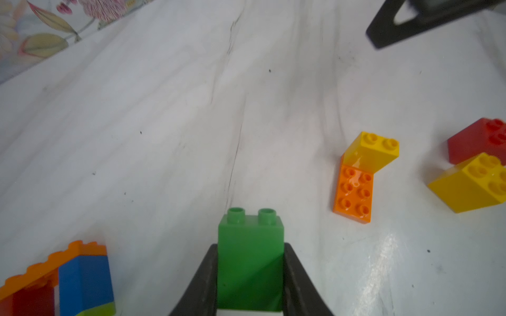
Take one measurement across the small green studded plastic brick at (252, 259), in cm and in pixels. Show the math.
Real size: about 3.0 cm
Opposite edges: (218, 258), (282, 260)
Apparent size = sqrt((282 - 218)^2 + (260 - 258)^2) = 64 px
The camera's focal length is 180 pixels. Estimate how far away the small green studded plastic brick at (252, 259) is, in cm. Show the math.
Depth = focal length * real size / apparent size = 180 * 3.0 / 64 = 8.4 cm
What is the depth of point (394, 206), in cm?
17.8
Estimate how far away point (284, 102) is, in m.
0.245
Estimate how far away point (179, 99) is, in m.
0.259
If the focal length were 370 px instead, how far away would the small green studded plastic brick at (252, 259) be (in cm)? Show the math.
Depth = focal length * real size / apparent size = 370 * 3.0 / 64 = 17.3 cm
